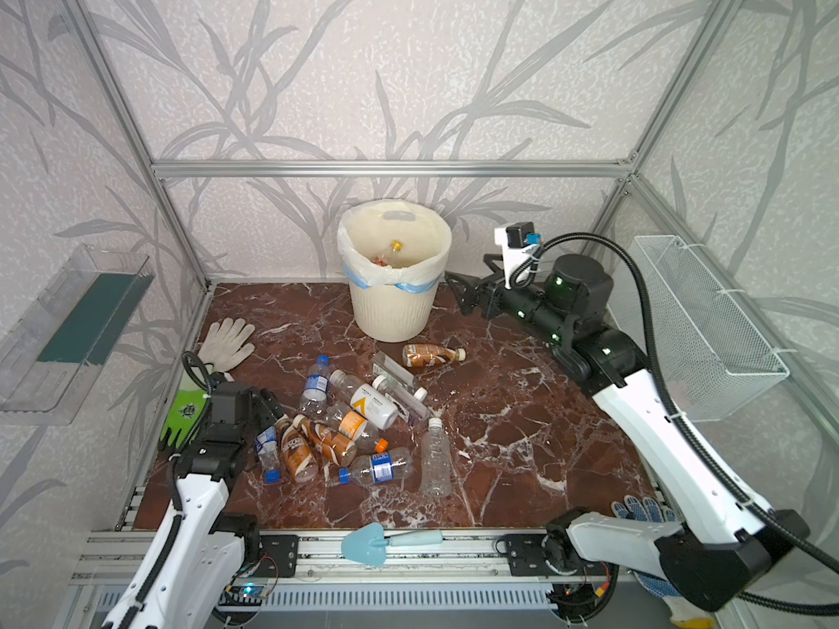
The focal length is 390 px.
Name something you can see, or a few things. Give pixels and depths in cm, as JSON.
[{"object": "empty clear bottle white cap", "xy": [436, 441], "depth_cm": 89.2}]
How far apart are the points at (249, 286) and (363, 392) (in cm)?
56.6
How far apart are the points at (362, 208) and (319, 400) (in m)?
0.495
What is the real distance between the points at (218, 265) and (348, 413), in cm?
67.8
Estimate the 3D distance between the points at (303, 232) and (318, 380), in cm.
45.7
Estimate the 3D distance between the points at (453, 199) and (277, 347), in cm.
64.1
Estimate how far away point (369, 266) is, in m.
0.854
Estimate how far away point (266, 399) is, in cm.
76.2
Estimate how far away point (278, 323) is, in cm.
113.4
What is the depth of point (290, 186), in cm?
103.2
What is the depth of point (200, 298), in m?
1.267
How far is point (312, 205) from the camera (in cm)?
107.8
